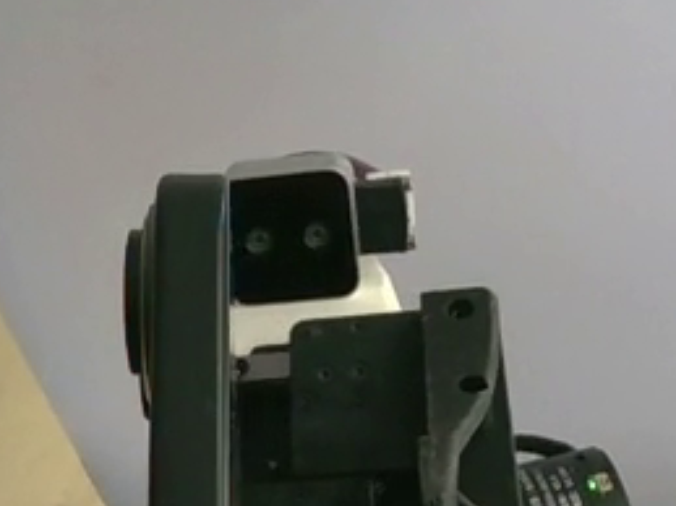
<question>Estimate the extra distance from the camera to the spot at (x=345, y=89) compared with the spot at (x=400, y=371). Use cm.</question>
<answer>About 41.4 cm.</answer>
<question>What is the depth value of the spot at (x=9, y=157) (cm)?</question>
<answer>About 75.9 cm.</answer>
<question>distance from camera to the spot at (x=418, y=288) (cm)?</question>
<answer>About 74.4 cm.</answer>
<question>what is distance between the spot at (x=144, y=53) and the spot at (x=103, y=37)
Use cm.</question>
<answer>About 2.9 cm.</answer>
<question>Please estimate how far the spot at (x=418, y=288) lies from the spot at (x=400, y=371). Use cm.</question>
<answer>About 42.7 cm.</answer>
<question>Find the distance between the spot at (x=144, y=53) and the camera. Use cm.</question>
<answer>About 74.1 cm.</answer>
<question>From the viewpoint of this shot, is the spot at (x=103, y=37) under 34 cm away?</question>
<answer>No.</answer>
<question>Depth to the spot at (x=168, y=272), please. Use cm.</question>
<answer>About 12.4 cm.</answer>
